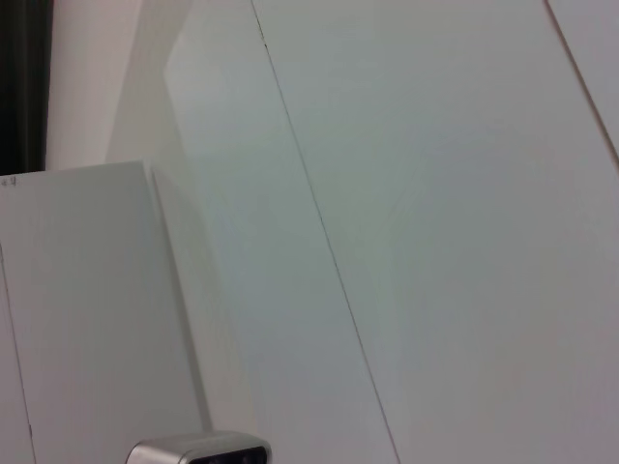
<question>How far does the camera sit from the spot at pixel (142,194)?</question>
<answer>approximately 138.7 centimeters</answer>
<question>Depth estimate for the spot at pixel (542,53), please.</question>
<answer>approximately 43.7 centimeters</answer>
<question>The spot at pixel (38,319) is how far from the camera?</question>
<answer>approximately 124.6 centimeters</answer>
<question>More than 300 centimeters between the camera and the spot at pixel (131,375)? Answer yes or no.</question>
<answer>no</answer>
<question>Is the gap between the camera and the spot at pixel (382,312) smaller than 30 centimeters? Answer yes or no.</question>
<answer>no</answer>
